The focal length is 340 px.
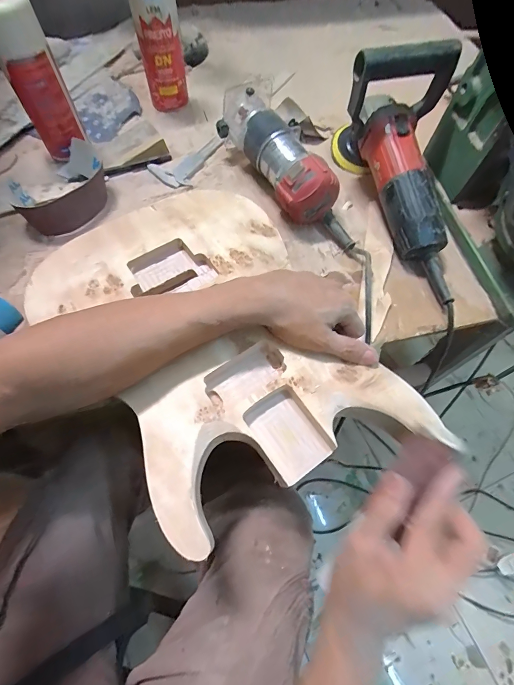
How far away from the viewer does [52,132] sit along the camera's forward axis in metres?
0.481

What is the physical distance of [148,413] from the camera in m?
0.322

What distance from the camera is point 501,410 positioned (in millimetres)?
1104

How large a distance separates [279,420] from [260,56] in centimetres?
72.1

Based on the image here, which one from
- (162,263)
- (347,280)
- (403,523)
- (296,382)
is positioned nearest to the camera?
(403,523)

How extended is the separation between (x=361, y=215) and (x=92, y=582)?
63.1cm

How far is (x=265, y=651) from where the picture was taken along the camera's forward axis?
334 mm

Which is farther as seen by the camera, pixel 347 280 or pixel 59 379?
pixel 347 280

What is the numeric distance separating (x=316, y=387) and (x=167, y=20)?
57.7 cm

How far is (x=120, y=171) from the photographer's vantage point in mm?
520

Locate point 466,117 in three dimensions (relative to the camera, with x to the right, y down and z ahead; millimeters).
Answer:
(273, -293, 440)

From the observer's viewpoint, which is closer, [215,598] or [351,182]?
[215,598]

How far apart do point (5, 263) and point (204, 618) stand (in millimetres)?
475

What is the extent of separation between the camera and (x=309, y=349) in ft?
1.122

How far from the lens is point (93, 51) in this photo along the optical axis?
651 millimetres

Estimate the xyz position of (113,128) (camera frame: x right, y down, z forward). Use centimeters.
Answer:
(-24.1, -36.0, 56.9)

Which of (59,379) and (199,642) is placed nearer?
(59,379)

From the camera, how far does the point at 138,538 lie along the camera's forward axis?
0.885m

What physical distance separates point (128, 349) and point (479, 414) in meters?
1.186

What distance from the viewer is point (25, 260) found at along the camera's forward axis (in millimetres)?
434

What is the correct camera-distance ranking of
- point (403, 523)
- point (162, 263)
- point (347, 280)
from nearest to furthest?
point (403, 523) → point (162, 263) → point (347, 280)

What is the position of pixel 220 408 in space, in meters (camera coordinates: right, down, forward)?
(-0.035, 0.063, 0.320)

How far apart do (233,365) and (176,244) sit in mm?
169
